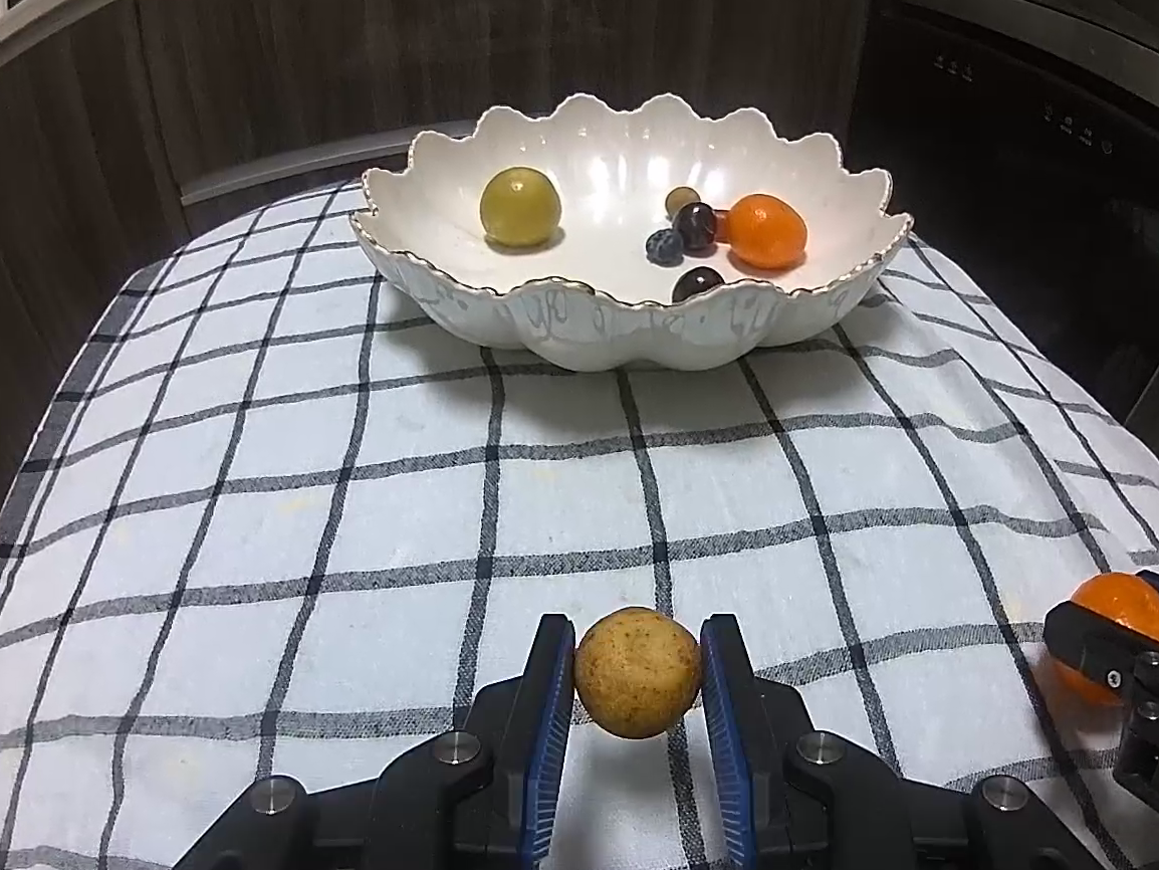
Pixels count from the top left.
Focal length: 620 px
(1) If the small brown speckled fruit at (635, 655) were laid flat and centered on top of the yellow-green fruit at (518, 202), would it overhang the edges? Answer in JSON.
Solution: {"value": "no"}
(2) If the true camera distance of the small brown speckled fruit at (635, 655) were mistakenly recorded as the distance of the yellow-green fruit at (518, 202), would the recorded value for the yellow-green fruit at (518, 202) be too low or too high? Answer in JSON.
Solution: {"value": "too low"}
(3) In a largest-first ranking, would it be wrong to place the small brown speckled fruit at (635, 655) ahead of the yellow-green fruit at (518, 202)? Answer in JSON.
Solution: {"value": "yes"}
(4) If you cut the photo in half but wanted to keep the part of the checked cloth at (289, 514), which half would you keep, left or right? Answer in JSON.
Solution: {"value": "left"}
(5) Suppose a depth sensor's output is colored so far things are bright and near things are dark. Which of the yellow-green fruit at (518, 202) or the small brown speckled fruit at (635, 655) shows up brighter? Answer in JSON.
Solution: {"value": "the yellow-green fruit"}
